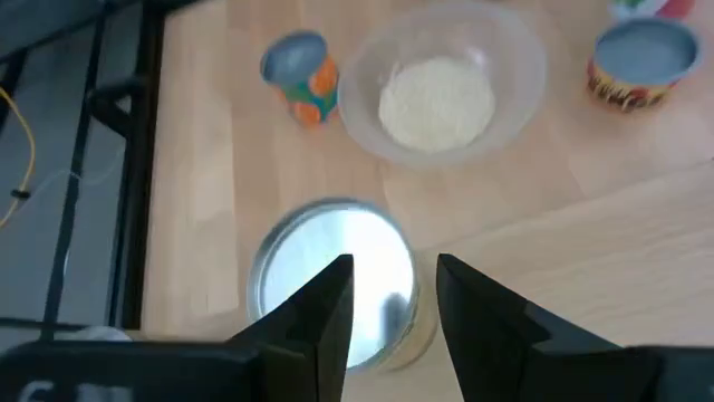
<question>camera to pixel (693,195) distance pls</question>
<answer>roughly 20 cm</answer>
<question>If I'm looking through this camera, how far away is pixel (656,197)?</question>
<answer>roughly 21 cm</answer>
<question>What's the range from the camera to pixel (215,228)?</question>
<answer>roughly 34 cm</answer>
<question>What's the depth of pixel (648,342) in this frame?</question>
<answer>roughly 18 cm</answer>
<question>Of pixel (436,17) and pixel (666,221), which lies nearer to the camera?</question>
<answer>pixel (666,221)</answer>
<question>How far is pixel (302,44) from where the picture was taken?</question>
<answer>roughly 32 cm</answer>
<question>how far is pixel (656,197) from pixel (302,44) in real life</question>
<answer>roughly 29 cm</answer>
